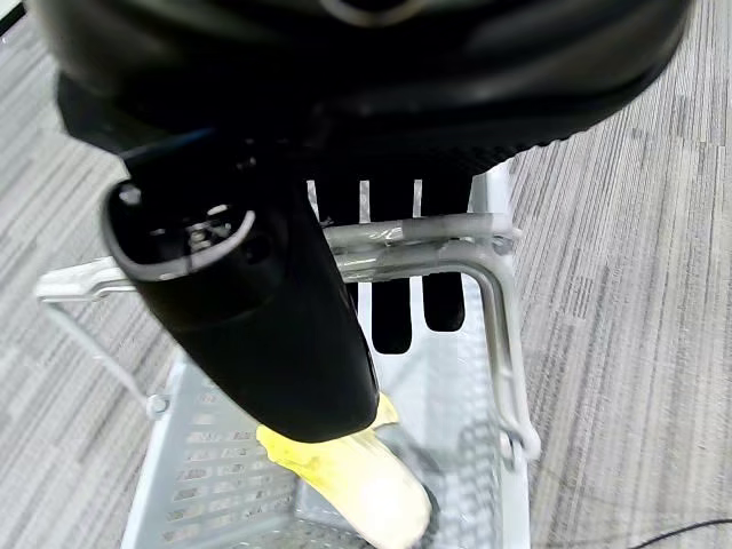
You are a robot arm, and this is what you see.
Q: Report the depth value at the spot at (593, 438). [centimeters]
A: 53.8
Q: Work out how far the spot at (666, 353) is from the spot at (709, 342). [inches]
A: 2.9
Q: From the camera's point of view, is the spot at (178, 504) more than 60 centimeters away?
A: No
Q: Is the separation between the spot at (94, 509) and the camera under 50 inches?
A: Yes
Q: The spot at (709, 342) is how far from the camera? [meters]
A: 0.566
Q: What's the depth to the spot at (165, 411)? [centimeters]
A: 27.0
